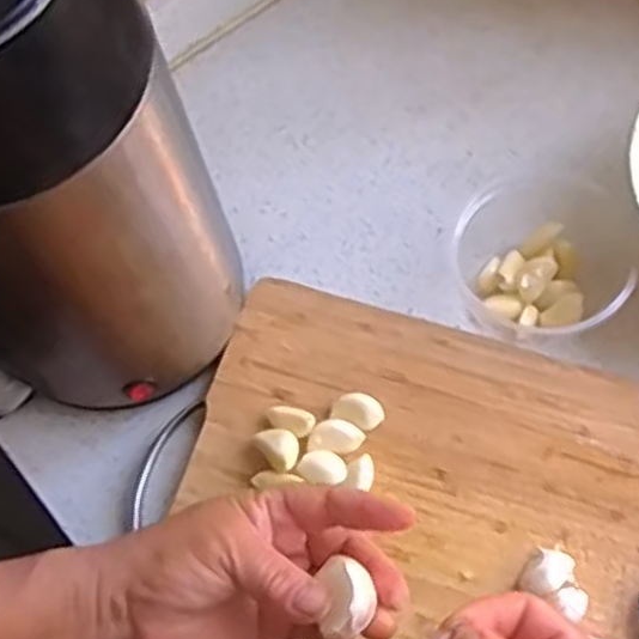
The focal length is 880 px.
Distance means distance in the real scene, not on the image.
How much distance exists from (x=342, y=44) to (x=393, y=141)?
0.097 m

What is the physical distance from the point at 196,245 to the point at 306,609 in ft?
0.727

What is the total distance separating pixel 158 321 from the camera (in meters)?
0.509

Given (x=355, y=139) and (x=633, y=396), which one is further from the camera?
(x=355, y=139)

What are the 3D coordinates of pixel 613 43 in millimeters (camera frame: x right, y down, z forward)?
(229, -211, 696)

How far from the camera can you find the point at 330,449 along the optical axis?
53.5 cm

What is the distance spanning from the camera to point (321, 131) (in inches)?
26.69

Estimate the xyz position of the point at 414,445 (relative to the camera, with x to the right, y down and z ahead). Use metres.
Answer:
(0.060, 0.080, 0.539)

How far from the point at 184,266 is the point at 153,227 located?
44mm

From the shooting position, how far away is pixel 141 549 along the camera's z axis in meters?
0.370

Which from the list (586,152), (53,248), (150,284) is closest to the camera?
(53,248)

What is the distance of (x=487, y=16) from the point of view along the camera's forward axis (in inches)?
28.28

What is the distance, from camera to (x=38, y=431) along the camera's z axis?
588 millimetres

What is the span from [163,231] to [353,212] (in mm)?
215

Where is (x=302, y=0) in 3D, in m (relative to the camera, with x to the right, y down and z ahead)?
(-0.011, -0.246, 0.732)

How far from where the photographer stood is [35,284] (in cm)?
45.6

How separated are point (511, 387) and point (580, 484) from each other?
0.076m

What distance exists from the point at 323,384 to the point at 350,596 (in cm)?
22.7

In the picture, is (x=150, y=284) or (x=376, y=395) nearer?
(x=150, y=284)

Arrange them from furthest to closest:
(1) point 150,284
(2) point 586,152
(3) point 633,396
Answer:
(2) point 586,152, (3) point 633,396, (1) point 150,284

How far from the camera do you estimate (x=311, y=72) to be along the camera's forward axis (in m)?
0.701

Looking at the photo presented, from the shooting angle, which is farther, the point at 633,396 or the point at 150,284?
the point at 633,396

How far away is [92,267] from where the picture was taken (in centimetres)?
44.8
